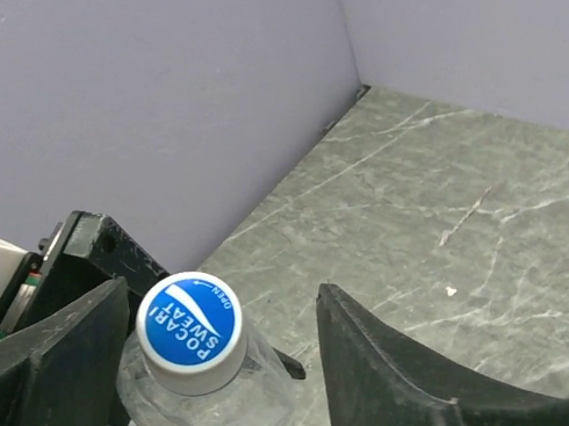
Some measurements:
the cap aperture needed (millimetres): 27
